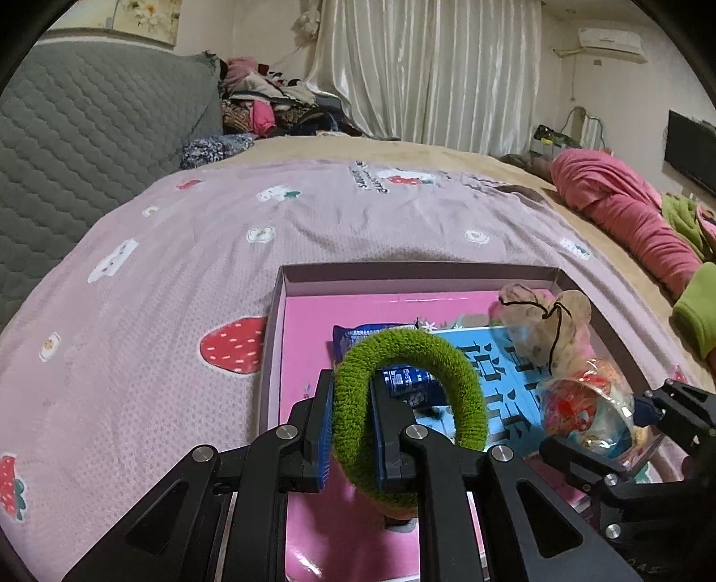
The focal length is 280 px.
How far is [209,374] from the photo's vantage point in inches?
6.55

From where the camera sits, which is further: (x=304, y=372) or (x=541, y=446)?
(x=304, y=372)

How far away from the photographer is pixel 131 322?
0.611 ft

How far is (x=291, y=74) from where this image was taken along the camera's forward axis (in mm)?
1652

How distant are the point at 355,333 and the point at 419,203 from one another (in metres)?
0.311

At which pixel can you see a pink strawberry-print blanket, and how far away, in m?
(179,268), 0.247 m

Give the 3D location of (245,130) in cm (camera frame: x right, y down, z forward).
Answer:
(-55.9, -90.6, 113.2)

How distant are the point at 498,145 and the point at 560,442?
3.046 m

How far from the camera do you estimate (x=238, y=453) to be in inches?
2.80

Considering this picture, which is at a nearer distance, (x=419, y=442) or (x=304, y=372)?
(x=419, y=442)

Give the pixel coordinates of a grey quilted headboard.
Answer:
[89,134]

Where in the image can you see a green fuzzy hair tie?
(447, 358)

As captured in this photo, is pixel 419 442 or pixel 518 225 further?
pixel 518 225

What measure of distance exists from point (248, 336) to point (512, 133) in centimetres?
315.0

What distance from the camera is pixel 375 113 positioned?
1916 mm

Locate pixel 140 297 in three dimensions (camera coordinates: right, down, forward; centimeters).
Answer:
(-20.7, -0.9, 21.0)

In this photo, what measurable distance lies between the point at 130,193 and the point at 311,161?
502 mm

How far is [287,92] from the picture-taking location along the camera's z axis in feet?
4.496

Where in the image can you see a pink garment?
[626,210]

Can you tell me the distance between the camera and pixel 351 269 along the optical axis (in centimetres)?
23.0

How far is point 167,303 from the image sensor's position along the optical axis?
8.25 inches

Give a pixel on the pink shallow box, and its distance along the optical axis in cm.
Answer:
(286,322), 20.5 cm
